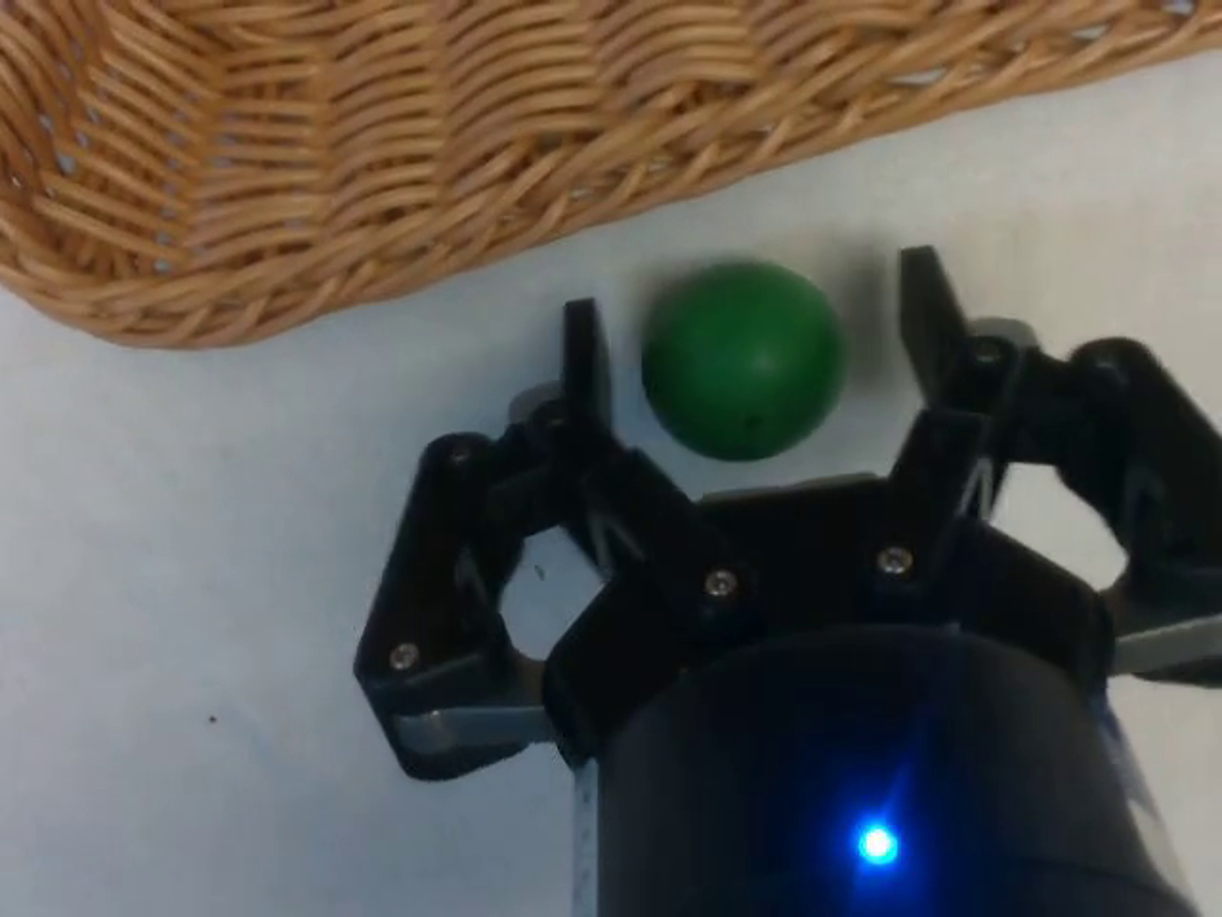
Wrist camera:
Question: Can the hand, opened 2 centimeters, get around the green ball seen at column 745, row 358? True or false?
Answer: False

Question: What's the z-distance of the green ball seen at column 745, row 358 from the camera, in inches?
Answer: The depth is 9.1 inches.

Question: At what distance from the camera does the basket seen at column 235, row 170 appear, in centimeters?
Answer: Looks like 21.4 centimeters.

